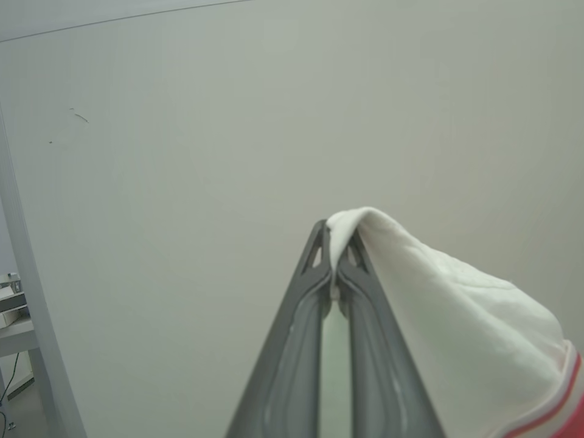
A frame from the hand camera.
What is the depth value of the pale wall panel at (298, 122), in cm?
36.9cm, roughly.
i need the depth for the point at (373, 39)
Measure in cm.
Roughly 37.4cm from the viewpoint.
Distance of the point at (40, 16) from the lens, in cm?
The point at (40, 16) sits about 39.0cm away.
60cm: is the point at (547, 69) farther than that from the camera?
No
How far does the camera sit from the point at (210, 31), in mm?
The depth is 371mm.
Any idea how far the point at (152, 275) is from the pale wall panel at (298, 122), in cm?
The distance is about 26.4cm.
